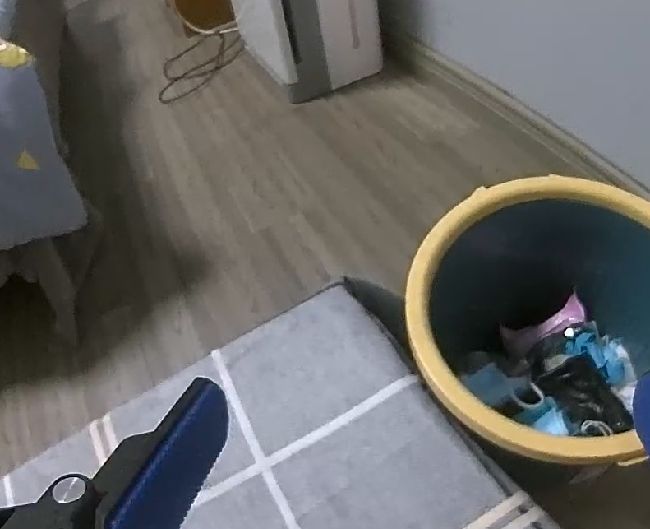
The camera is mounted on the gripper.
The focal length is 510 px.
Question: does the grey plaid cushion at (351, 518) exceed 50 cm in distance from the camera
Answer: nope

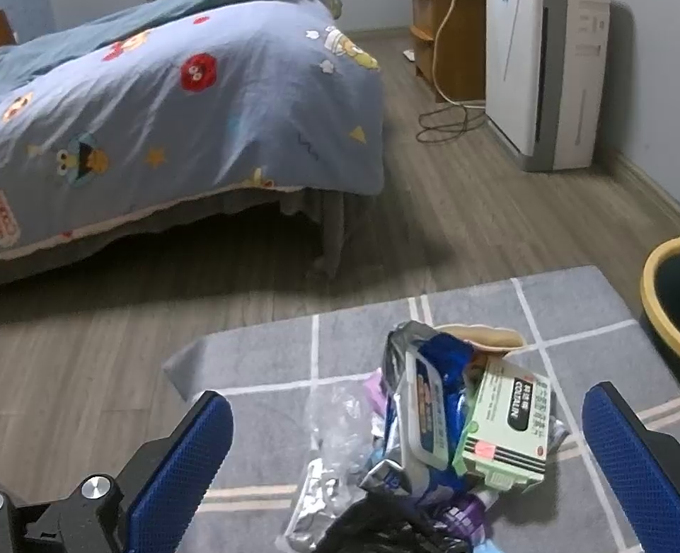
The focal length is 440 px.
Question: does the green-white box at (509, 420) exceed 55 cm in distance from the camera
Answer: nope

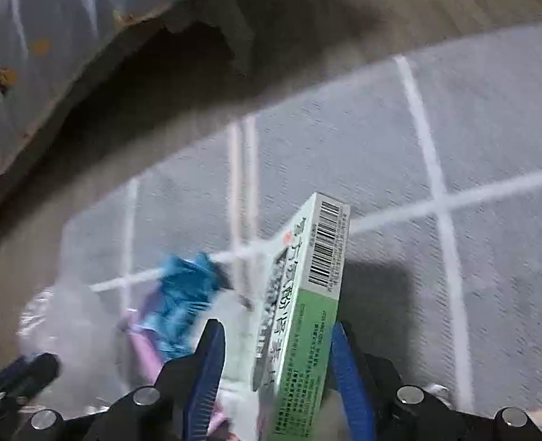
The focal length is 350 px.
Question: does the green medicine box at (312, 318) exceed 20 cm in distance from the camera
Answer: nope

